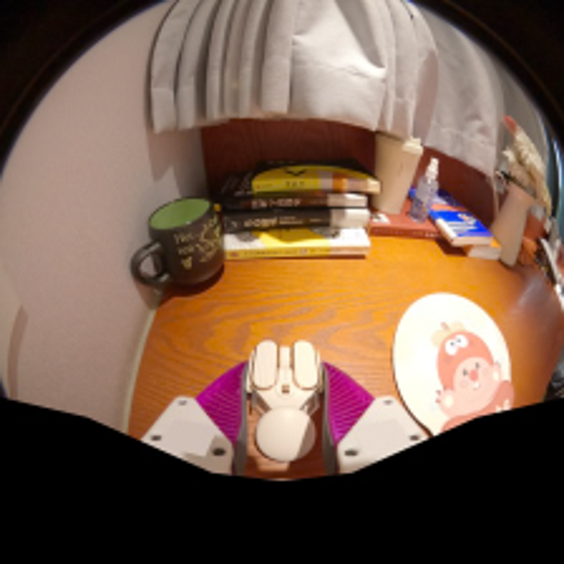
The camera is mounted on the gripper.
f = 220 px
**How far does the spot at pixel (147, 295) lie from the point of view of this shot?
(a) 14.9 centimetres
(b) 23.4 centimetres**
(b)

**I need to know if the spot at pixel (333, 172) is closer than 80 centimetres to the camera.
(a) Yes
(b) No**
(a)

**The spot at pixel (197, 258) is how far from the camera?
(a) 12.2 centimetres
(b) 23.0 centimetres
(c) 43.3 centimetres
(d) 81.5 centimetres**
(b)

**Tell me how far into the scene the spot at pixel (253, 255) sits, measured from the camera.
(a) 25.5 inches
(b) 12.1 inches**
(b)

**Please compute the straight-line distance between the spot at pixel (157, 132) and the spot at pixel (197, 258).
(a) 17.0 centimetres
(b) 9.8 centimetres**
(a)

